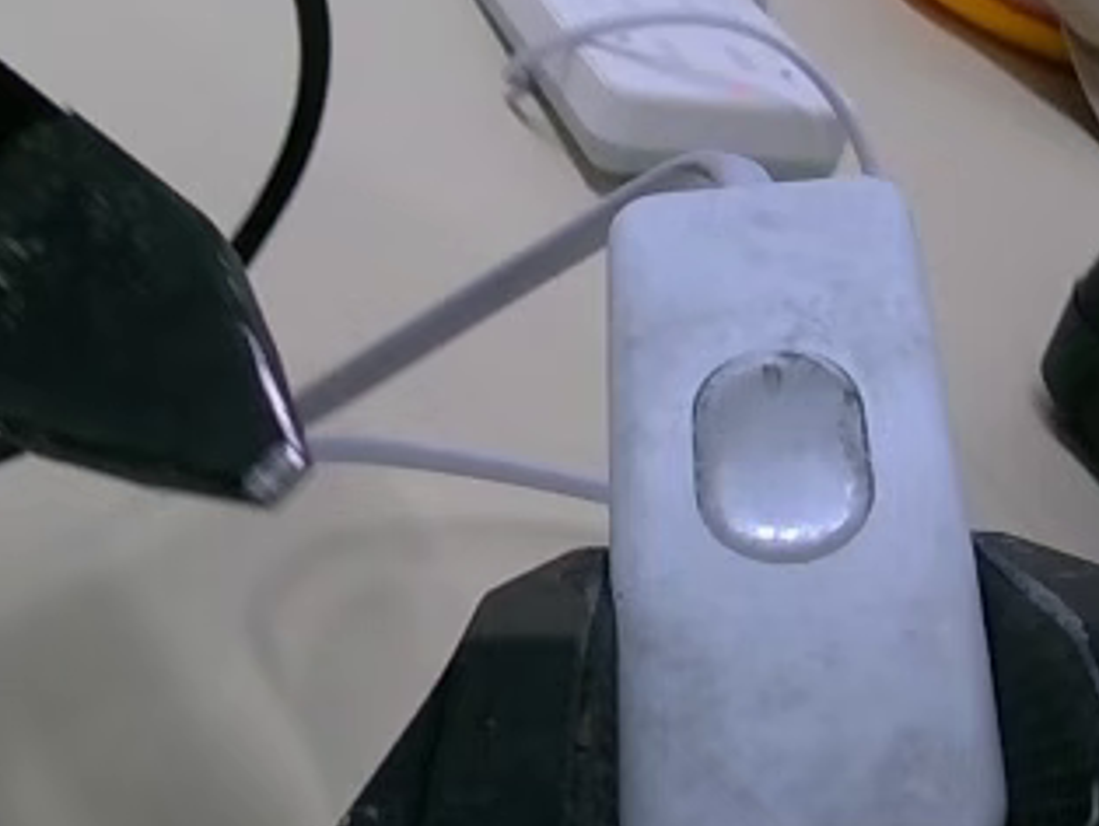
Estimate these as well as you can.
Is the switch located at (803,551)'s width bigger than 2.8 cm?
No
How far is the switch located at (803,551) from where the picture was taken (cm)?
9.1
